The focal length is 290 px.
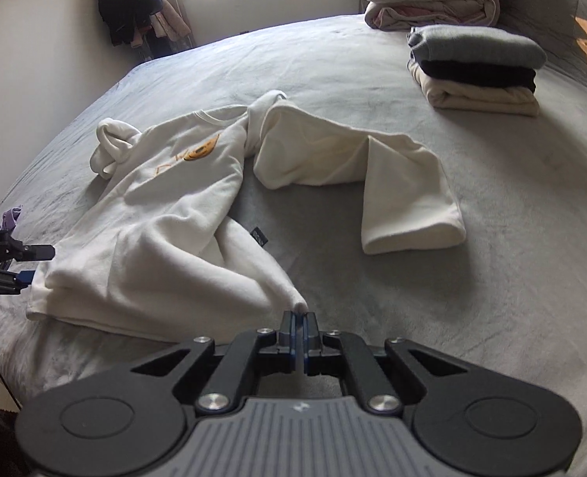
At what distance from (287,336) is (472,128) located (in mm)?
356

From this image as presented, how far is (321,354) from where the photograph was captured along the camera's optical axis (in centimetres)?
9.4

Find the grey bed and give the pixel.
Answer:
(375, 79)

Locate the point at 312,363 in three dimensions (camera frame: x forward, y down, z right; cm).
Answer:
(9.4, 4.3, 0.6)

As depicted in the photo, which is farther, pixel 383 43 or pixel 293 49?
pixel 293 49

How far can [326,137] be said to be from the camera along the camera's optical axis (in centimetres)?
24.6

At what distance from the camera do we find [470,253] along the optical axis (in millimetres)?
196

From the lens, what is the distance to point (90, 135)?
0.710 m

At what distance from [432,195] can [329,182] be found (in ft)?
0.309

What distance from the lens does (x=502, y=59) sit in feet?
0.845

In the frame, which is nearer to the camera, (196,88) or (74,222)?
(74,222)

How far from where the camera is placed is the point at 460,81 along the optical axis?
0.309 m

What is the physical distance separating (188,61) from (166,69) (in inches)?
4.78

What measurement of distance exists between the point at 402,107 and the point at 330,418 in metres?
0.413

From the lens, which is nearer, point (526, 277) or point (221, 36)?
point (526, 277)

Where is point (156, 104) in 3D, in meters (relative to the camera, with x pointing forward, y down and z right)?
(0.666, -0.364, -0.370)

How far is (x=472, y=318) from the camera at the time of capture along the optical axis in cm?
16.4

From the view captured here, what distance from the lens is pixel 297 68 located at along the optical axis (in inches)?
22.58
